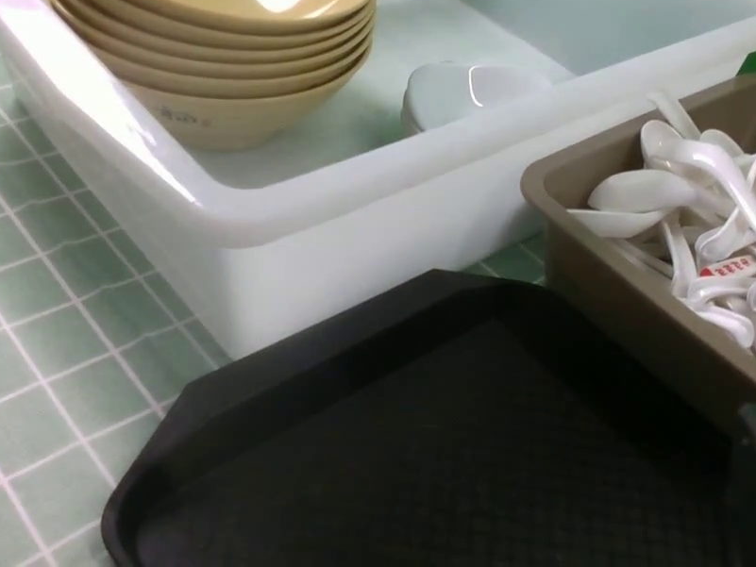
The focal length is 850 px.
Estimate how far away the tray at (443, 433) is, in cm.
47.4
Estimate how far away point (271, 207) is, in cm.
38.5
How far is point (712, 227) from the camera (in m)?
0.54
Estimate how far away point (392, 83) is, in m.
0.76
